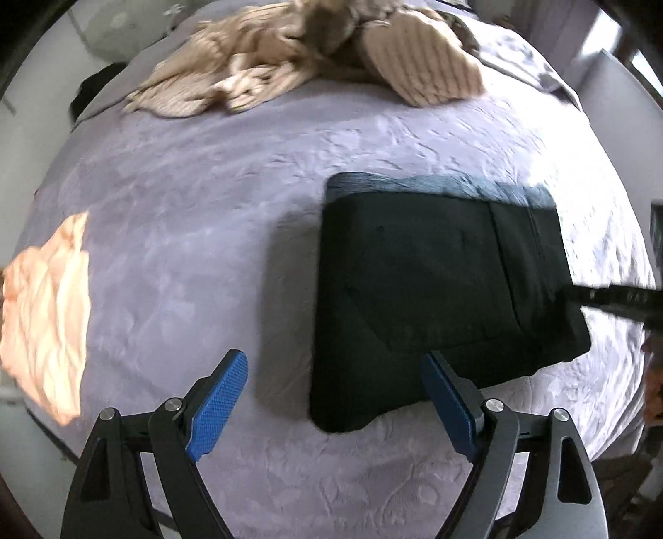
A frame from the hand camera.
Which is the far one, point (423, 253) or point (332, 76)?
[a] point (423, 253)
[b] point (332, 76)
b
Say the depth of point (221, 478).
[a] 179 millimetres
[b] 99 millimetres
a
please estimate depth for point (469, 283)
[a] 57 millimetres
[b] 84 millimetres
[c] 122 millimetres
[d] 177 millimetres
d
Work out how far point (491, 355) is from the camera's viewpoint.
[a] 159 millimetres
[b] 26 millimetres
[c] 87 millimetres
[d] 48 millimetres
a
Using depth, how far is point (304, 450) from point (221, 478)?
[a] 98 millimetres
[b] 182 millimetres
a
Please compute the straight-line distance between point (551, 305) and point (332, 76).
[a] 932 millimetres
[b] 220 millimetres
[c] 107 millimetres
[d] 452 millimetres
d
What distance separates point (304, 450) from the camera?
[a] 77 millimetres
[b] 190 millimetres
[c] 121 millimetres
b
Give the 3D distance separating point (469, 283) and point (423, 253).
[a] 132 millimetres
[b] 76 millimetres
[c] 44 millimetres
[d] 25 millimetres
c
